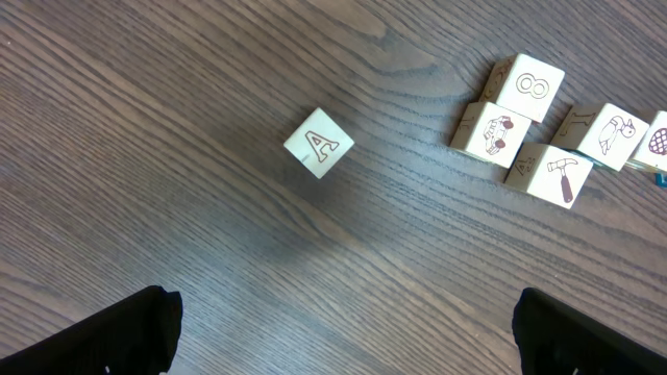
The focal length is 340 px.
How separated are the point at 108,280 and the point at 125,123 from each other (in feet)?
0.374

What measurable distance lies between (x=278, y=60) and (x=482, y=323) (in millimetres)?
234

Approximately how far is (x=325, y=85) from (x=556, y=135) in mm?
155

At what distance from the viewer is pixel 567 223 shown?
23.5cm

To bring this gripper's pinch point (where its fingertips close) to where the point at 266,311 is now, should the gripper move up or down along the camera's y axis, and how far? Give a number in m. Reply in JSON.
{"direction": "down", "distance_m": 0.056}

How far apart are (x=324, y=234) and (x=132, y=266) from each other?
139 millimetres

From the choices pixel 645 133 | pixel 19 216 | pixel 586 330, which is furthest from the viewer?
pixel 19 216

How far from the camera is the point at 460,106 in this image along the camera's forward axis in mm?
219

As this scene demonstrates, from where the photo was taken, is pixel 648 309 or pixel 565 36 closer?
pixel 565 36

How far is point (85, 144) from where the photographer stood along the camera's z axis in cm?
22.3

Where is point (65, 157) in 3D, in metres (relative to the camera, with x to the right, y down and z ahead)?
(-0.181, -0.021, 0.224)

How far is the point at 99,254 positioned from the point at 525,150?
11.73 inches

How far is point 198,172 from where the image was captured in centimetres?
22.6

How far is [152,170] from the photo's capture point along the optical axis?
0.226 meters

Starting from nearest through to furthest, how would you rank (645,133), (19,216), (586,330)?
(586,330), (645,133), (19,216)

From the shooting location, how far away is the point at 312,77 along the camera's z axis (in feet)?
0.707

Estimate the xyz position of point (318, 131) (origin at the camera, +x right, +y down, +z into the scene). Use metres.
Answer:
(-0.009, -0.032, 0.192)

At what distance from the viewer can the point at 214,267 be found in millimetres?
239

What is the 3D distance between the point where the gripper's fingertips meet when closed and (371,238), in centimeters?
14.3

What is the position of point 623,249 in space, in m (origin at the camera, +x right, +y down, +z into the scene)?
(0.206, 0.043, 0.238)

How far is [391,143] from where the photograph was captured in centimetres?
22.4

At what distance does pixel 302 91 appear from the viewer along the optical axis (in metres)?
0.217

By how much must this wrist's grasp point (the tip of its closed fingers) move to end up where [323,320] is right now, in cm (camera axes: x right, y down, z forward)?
(-0.7, 6.2, 15.2)

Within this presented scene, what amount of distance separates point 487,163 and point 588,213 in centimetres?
8.2

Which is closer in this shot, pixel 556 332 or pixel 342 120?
pixel 556 332

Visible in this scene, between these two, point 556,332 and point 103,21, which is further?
point 103,21

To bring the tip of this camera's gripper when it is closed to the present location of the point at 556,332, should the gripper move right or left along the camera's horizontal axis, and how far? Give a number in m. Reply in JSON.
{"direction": "right", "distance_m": 0.052}
